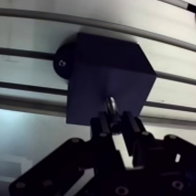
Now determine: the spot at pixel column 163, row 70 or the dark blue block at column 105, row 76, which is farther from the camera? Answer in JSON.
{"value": "spot at pixel column 163, row 70"}
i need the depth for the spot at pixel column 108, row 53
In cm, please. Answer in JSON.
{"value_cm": 20.2}
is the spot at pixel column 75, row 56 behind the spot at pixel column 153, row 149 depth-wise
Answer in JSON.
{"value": true}
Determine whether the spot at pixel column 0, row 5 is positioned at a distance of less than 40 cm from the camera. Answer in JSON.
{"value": true}
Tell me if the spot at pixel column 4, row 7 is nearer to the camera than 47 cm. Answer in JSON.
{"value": true}
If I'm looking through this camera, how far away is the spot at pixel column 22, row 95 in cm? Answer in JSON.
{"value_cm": 27.7}
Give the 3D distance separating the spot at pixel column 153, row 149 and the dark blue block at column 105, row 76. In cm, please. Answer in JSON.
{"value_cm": 9.2}
